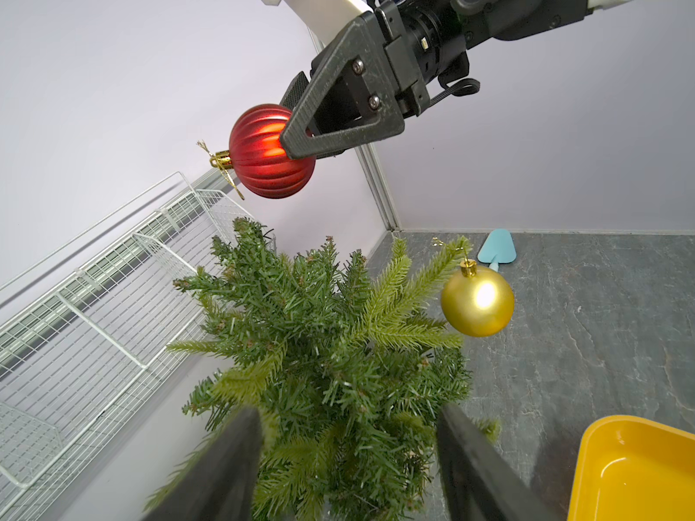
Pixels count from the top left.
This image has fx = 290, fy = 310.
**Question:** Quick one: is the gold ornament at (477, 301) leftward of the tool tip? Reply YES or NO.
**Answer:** NO

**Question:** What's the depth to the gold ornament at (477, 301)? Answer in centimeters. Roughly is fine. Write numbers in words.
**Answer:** twenty-four centimetres

